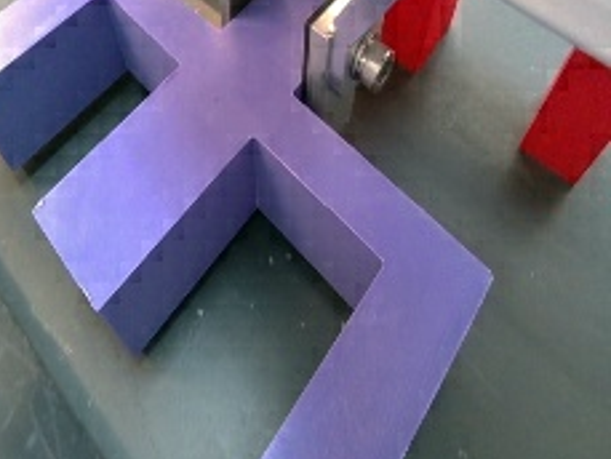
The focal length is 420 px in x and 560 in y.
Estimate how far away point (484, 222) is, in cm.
14.0
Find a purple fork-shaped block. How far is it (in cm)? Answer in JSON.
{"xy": [222, 134], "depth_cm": 12.1}
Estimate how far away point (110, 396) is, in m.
0.12
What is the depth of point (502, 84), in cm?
16.6
